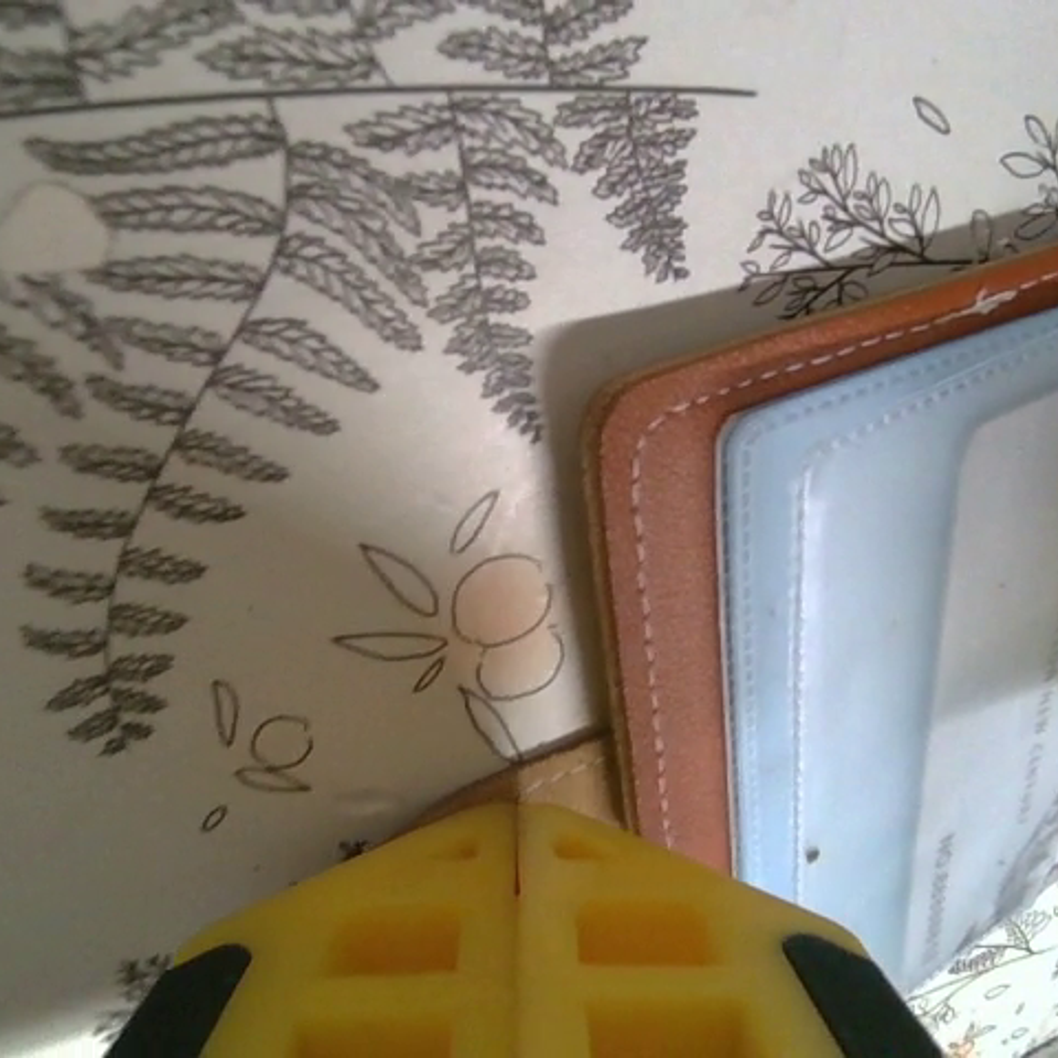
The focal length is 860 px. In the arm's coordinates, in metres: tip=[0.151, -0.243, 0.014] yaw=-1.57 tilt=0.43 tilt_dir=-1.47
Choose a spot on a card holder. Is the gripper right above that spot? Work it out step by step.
Card holder: pixel (924, 505)
Going straight down, the gripper lands at: (503, 826)
Error right in the image ≈ 0.047 m
Error up in the image ≈ 0.034 m
Image right, in the arm's axes = (cos(yaw), sin(yaw)) = (cos(-1.57), sin(-1.57)) = (0.001, -1.000)
Image up, in the arm's axes = (-sin(yaw), cos(yaw)) = (1.000, 0.001)
Move = error right × image right + error up × image up = 0.047 × (0.001, -1.000) + 0.034 × (1.000, 0.001) = (0.034, -0.047) m
Target = tip + move = (0.151, -0.243) + (0.034, -0.047) = (0.185, -0.290) m
Length of the move = √(0.034² + (-0.047)²) = 0.058 m
Lined up (within 0.02 m)? 0.058 ≥ 0.02, so no
